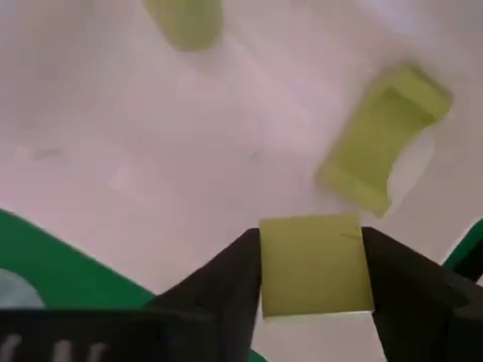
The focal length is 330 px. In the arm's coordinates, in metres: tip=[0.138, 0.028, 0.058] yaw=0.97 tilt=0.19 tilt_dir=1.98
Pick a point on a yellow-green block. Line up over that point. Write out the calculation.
Yellow-green block: at (316, 266)
Going straight down, the gripper lands at: (307, 241)
Error right in the image ≈ -0.001 m
Error up in the image ≈ -0.002 m
Image right, in the arm's axes = (cos(yaw), sin(yaw)) = (cos(0.97), sin(0.97)) = (0.565, 0.825)
Image up, in the arm's axes = (-sin(yaw), cos(yaw)) = (-0.825, 0.565)
Move = error right · image right + error up · image up = -0.001 · (0.565, 0.825) + (-0.002) · (-0.825, 0.565) = (0.001, -0.002) m
Goal = tip + move = (0.138, 0.028) + (0.001, -0.002) = (0.139, 0.026) m
Distance to move = √(0.001² + (-0.002)²) = 0.002 m
Already lined up (within 0.02 m)? 0.002 < 0.02, so yes
